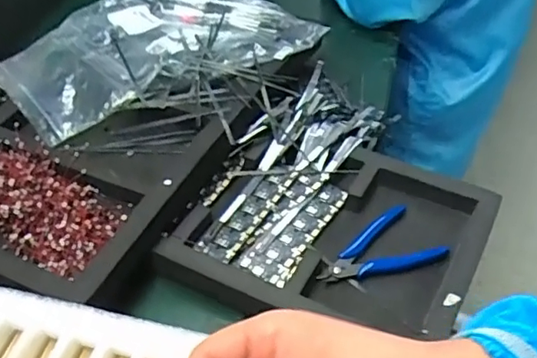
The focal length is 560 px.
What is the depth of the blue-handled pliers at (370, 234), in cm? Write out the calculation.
Edges: (325, 282), (405, 205)
Real size parallel to the image plane ≈ 9.9 cm
Size in pixels = √((405 − 325)² + (282 − 205)²) = 111 px
Depth = focal length × real size / size in pixels = 560 × 9.9 / 111 = 49.9 cm
